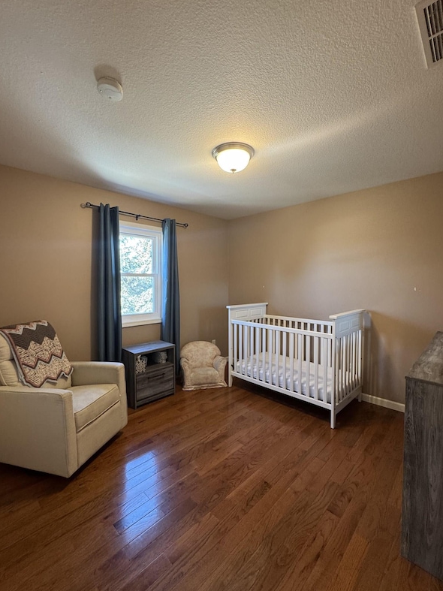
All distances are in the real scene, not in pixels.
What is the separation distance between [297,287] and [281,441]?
1.95m

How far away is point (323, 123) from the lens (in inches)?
66.5

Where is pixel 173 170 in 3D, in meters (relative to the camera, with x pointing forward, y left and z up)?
(2.40, 0.46, 1.19)

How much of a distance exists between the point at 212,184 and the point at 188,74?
1486 mm

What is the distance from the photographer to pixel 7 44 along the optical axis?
1.10 m

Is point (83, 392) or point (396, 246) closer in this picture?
point (83, 392)

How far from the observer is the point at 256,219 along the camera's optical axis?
154 inches

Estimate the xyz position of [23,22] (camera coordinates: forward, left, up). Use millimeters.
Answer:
(1012, 810, 1114)

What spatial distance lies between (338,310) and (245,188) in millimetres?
1819

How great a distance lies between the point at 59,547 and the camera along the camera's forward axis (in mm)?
1306

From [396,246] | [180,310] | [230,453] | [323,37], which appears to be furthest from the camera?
[180,310]

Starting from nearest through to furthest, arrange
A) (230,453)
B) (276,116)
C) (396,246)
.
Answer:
(276,116) → (230,453) → (396,246)

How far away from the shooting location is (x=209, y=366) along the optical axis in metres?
3.39

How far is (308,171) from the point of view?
2.43 m

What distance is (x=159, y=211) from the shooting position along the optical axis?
11.1 ft

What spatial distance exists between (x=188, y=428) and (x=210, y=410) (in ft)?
1.22

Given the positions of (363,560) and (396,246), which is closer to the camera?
(363,560)

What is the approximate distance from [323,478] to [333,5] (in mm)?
2509

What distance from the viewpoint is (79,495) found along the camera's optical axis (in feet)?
5.34

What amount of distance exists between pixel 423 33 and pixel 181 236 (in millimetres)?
2958

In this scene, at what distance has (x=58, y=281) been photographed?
2594 millimetres

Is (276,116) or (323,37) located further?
(276,116)

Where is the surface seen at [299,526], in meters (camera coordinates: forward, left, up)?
(1.43, -0.43, -1.28)
